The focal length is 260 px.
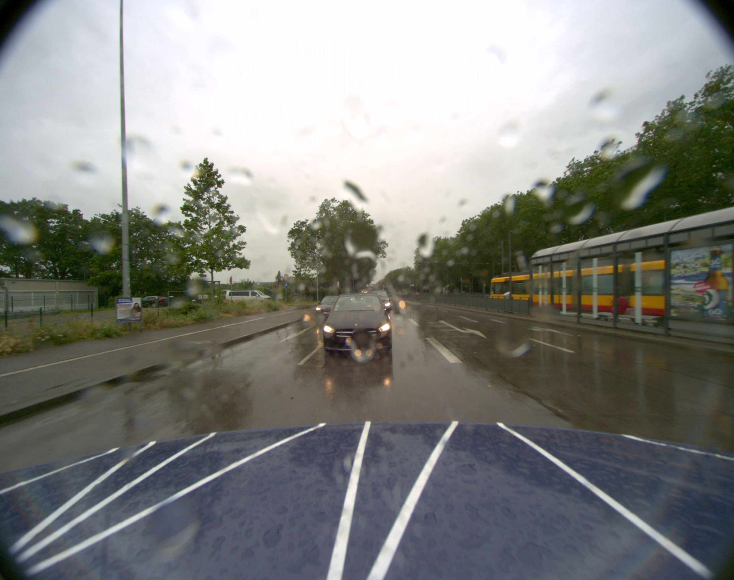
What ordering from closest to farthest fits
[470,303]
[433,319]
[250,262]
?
1. [433,319]
2. [250,262]
3. [470,303]

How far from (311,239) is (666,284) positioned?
151 ft

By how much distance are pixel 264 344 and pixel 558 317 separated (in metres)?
13.3

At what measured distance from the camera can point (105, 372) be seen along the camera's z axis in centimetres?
539

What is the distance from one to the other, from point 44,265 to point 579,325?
72050 millimetres

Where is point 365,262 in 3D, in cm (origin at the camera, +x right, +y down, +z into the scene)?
(-61, -608, 5150)

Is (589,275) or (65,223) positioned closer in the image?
(589,275)

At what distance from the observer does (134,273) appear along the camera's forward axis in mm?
40283

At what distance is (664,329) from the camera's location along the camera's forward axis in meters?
7.09

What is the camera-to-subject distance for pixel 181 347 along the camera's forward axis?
7.74 meters

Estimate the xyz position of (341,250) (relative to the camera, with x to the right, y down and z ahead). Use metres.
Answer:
(-4.07, -6.34, 38.80)

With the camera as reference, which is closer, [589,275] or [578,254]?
[578,254]

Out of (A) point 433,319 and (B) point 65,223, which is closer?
(A) point 433,319

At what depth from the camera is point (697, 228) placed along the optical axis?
20.8 feet

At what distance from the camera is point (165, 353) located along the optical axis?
23.0 feet

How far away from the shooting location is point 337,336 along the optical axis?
19.7ft

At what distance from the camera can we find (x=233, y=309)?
1654 centimetres

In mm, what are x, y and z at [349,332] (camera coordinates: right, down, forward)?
(-432, 902, 5927)

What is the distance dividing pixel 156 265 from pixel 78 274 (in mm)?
15101

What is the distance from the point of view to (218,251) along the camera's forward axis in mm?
15239

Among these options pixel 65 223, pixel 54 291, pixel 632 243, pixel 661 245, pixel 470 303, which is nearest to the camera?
pixel 661 245

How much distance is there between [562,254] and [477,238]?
163ft

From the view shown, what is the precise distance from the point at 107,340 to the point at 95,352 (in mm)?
1516
